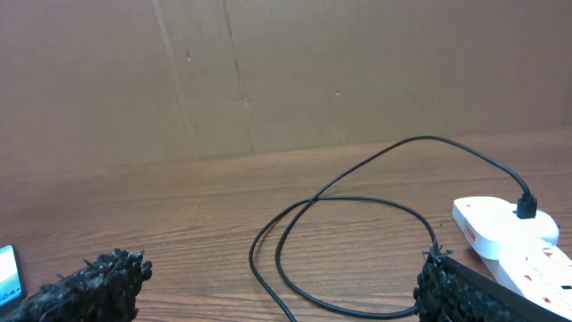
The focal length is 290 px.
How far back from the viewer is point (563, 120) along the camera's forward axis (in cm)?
55.7

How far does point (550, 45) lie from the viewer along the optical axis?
19.95 inches

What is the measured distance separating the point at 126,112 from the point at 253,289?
541 mm

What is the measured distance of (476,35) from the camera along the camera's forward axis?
20.22 inches

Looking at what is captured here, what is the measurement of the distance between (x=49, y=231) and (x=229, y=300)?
398 millimetres

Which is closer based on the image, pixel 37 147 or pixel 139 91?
pixel 139 91

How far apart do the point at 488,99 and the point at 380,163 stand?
255 millimetres

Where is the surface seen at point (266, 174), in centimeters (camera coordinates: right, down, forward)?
(-3.2, 2.9, 55.9)

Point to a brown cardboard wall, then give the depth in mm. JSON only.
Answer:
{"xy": [269, 72], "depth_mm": 591}

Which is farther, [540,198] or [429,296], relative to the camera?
[540,198]

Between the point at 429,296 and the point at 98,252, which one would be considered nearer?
the point at 429,296

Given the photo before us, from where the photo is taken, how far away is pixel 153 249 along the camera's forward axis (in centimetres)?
40.8

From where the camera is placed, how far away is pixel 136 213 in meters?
0.508

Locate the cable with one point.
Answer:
(357,199)

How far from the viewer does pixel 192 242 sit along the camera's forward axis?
0.408 metres

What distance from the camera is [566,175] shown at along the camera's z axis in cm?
40.7

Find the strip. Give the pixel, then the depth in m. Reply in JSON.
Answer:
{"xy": [500, 227], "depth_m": 0.273}

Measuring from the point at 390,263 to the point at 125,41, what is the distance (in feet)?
2.103

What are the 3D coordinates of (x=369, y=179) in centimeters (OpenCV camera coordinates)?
(14.4, 3.3, 48.6)

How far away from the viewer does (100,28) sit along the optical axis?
1.954ft
